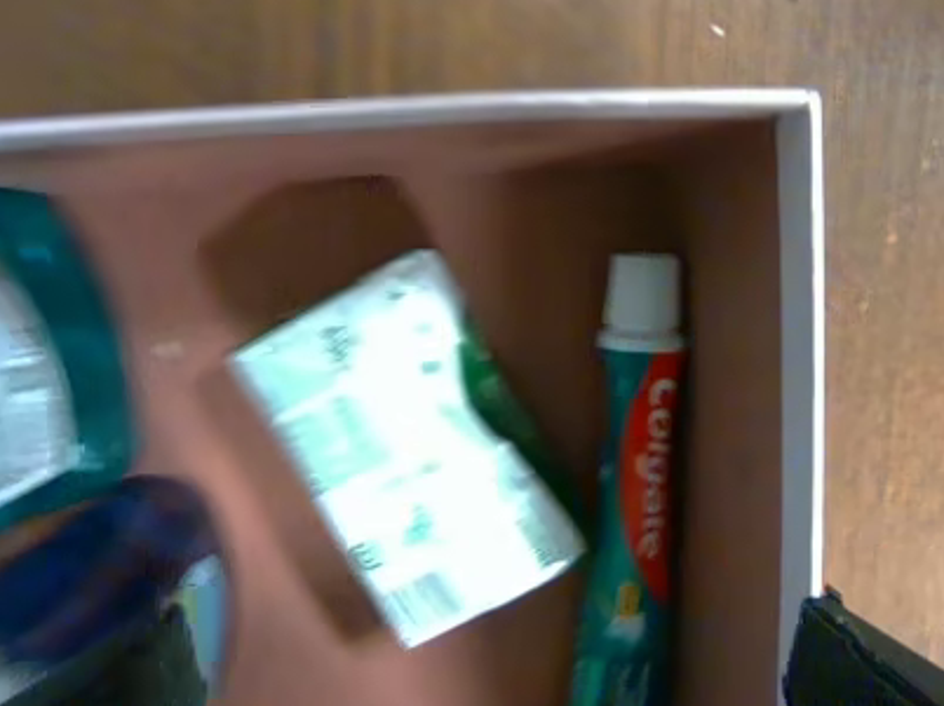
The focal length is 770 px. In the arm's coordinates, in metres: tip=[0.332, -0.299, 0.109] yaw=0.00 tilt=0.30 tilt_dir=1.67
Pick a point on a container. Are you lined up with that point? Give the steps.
Container: pixel (797, 350)
Spot straight below the gripper: (508, 460)
Gap right in the image ≈ 0.047 m
Gap up in the image ≈ 0.033 m
Image right, in the arm's axes = (cos(yaw), sin(yaw)) = (cos(0.00), sin(0.00)) = (1.000, 0.000)
Image up, in the arm's axes = (-sin(yaw), cos(yaw)) = (0.000, 1.000)
Move = gap right × image right + gap up × image up = 0.047 × (1.000, 0.000) + 0.033 × (0.000, 1.000) = (0.047, 0.033) m
New position = tip + move = (0.332, -0.299) + (0.047, 0.033) = (0.379, -0.266) m
Distance to move = √(0.047² + 0.033²) = 0.057 m
Lined up (within 0.02 m)? 0.057 ≥ 0.02, so no
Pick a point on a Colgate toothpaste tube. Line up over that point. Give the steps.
Colgate toothpaste tube: pixel (628, 533)
Spot straight below the gripper: (508, 460)
Gap right in the image ≈ 0.030 m
Gap up in the image ≈ -0.022 m
Image right, in the arm's axes = (cos(yaw), sin(yaw)) = (cos(0.00), sin(0.00)) = (1.000, 0.000)
Image up, in the arm's axes = (-sin(yaw), cos(yaw)) = (0.000, 1.000)
Move = gap right × image right + gap up × image up = 0.030 × (1.000, 0.000) + (-0.022) × (0.000, 1.000) = (0.030, -0.022) m
New position = tip + move = (0.332, -0.299) + (0.030, -0.022) = (0.362, -0.321) m
Distance to move = √(0.030² + (-0.022)²) = 0.037 m
Lined up before moving (within 0.02 m)? 0.037 ≥ 0.02, so no
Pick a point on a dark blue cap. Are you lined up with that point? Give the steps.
Dark blue cap: pixel (76, 571)
Spot straight below the gripper: (508, 460)
Gap right in the image ≈ -0.092 m
Gap up in the image ≈ -0.021 m
Image right, in the arm's axes = (cos(yaw), sin(yaw)) = (cos(0.00), sin(0.00)) = (1.000, 0.000)
Image up, in the arm's axes = (-sin(yaw), cos(yaw)) = (0.000, 1.000)
Move = gap right × image right + gap up × image up = -0.092 × (1.000, 0.000) + (-0.021) × (0.000, 1.000) = (-0.092, -0.021) m
New position = tip + move = (0.332, -0.299) + (-0.092, -0.021) = (0.240, -0.320) m
Distance to move = √((-0.092)² + (-0.021)²) = 0.094 m
Lined up (within 0.02 m)? 0.094 ≥ 0.02, so no
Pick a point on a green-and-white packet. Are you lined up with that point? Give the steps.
Green-and-white packet: pixel (412, 446)
Spot straight below the gripper: (508, 460)
Gap right in the image ≈ -0.022 m
Gap up in the image ≈ 0.003 m
Image right, in the arm's axes = (cos(yaw), sin(yaw)) = (cos(0.00), sin(0.00)) = (1.000, 0.000)
Image up, in the arm's axes = (-sin(yaw), cos(yaw)) = (0.000, 1.000)
Move = gap right × image right + gap up × image up = -0.022 × (1.000, 0.000) + 0.003 × (0.000, 1.000) = (-0.022, 0.003) m
New position = tip + move = (0.332, -0.299) + (-0.022, 0.003) = (0.310, -0.296) m
Distance to move = √((-0.022)² + 0.003²) = 0.022 m
Lined up (within 0.02 m)? 0.022 ≥ 0.02, so no
